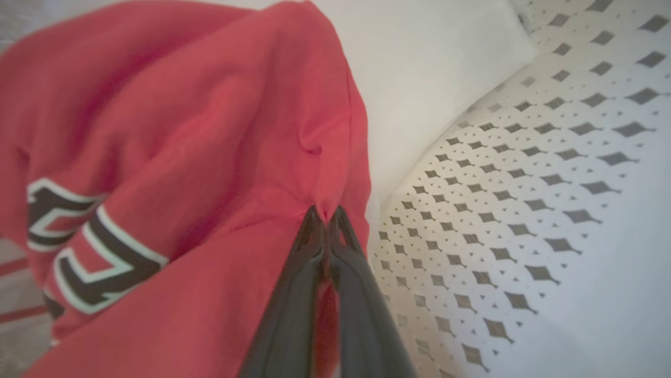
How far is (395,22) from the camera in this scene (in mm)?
138

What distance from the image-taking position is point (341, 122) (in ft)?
0.40

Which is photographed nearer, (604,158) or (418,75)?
(604,158)

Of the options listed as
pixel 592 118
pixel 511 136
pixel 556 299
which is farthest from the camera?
pixel 511 136

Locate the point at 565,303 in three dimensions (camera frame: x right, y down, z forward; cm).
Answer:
(8.1, 4.2, 8.5)

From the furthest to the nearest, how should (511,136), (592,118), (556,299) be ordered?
(511,136) > (592,118) > (556,299)

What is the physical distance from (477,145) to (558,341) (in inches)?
4.15

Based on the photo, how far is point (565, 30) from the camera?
0.365 feet

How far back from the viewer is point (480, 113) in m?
0.16

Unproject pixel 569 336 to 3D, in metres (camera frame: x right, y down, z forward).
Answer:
(0.078, 0.051, 0.080)

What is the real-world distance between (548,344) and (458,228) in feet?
0.20

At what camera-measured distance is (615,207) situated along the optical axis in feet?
0.29

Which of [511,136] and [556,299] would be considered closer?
[556,299]

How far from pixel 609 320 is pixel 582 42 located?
114mm

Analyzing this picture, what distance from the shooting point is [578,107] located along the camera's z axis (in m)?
0.11

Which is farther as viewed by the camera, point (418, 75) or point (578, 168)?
point (418, 75)

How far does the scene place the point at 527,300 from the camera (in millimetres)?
94

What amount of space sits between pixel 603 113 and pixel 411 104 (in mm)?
87

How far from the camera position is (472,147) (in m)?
0.16

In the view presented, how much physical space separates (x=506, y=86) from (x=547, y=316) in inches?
4.93

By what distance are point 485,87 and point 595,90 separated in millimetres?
55

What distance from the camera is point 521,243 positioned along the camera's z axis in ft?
0.35

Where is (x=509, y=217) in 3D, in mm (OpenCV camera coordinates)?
(82, 17, 117)
